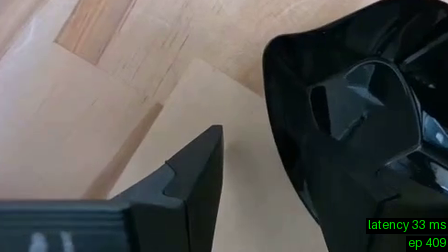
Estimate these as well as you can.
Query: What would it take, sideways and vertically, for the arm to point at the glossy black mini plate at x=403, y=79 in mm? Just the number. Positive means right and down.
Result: (+50, -22)
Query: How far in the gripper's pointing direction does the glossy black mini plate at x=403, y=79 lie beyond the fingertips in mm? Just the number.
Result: 8
